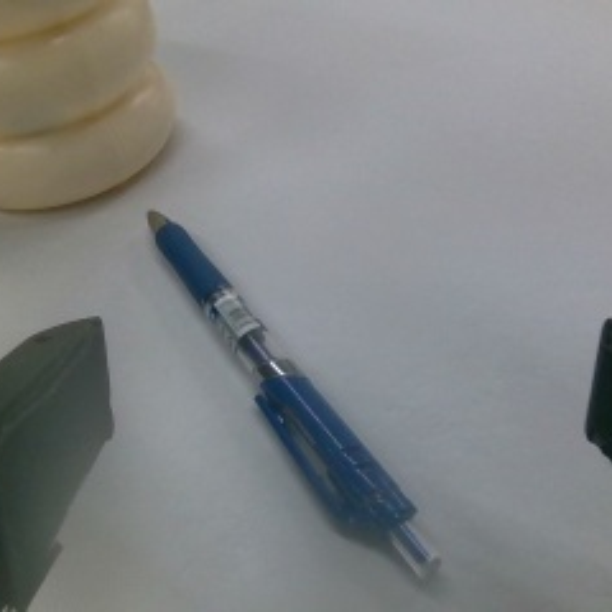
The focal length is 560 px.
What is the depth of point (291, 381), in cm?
14.3
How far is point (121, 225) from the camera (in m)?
0.21
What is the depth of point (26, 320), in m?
0.18
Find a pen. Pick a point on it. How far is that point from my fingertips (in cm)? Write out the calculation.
Where the fingertips would meet: pixel (341, 337), depth ≈ 11.2 cm
Pen: pixel (355, 490), depth ≈ 12.4 cm
Ahead = object depth - fingertip depth = 12.4 - 11.2 = 1.2 cm
Right of the fingertips ≈ 0.4 cm
Down from the fingertips ≈ 3.5 cm
Distance = sqrt(ahead^2 + right^2 + down^2) = sqrt(1.2^2 + 0.4^2 + 3.5^2) = 3.7 cm
